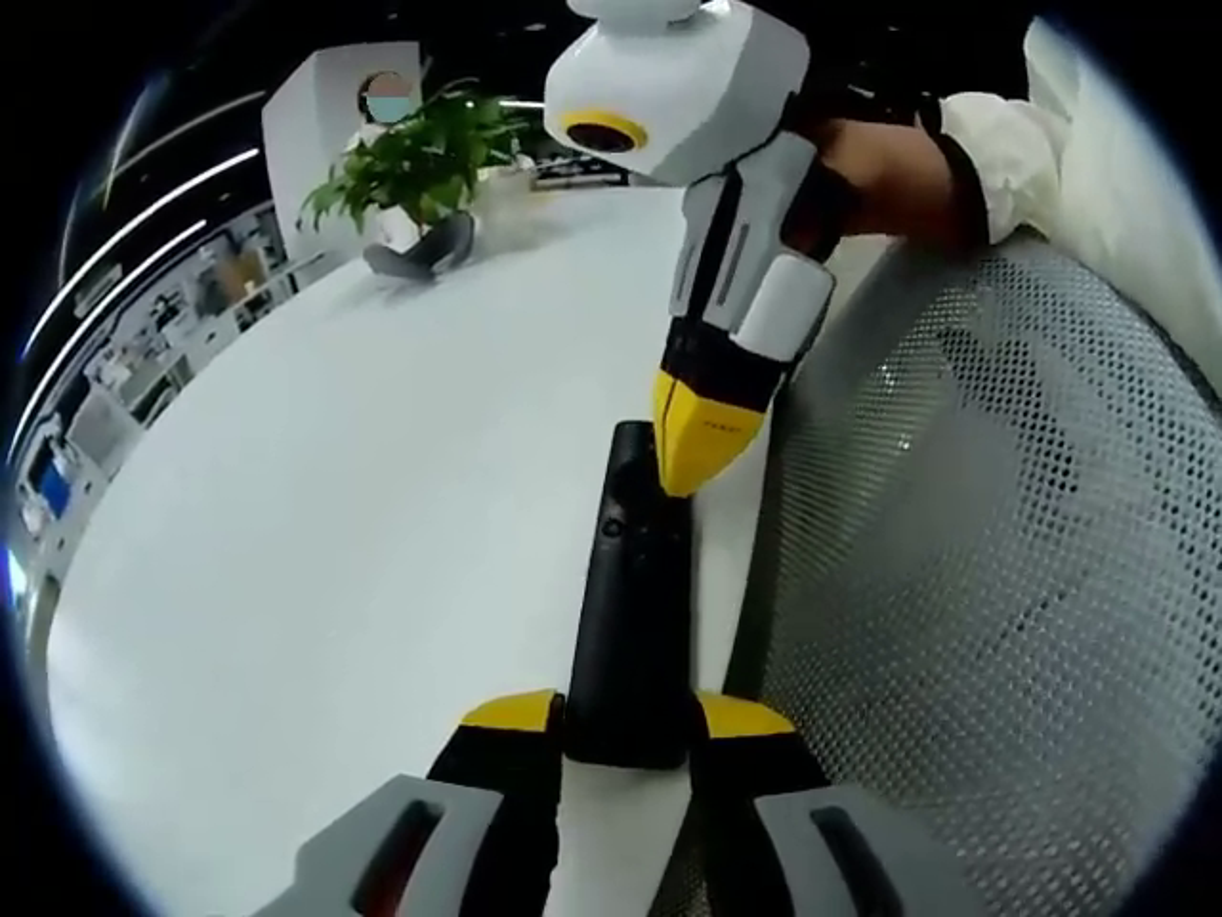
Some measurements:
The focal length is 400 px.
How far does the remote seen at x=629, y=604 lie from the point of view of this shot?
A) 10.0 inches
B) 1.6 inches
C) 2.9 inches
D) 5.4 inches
D
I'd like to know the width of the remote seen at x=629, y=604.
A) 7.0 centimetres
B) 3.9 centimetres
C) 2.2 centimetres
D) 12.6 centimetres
B
